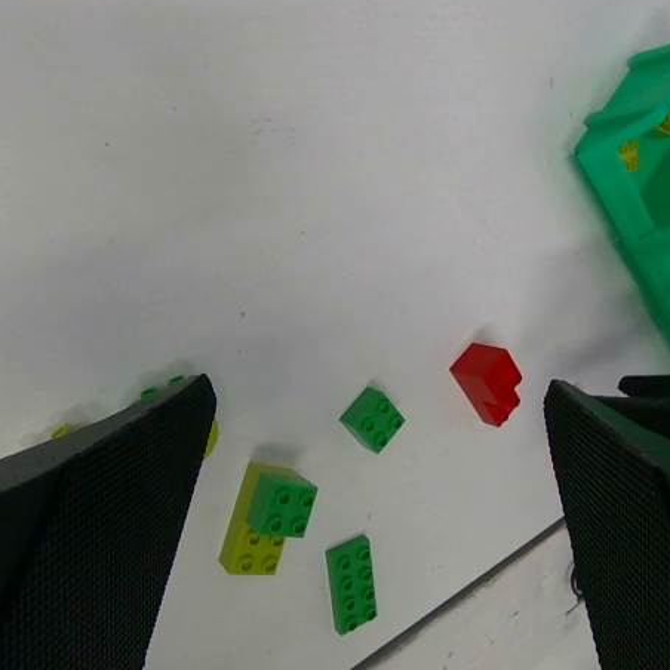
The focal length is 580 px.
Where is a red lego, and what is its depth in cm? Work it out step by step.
Location: (488, 377)
Endpoints: (469, 346), (511, 411)
Size in pixels = √((511 - 469)² + (411 - 346)²) = 77 px
Actual size ≈ 6.1 cm
Distance from the camera = focal length · actual size / size in pixels = 580 · 6.1 / 77 = 45.9 cm
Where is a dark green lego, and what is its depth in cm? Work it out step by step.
Location: (350, 558)
Endpoints: (347, 541), (357, 625)
Size in pixels = √((357 - 347)² + (625 - 541)²) = 85 px
Actual size ≈ 6.2 cm
Distance from the camera = focal length · actual size / size in pixels = 580 · 6.2 / 85 = 42.3 cm
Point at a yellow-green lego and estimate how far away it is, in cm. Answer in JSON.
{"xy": [248, 552], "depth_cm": 34.9}
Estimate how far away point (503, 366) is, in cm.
43.8
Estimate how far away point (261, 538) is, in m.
0.35
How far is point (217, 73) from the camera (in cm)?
32.9
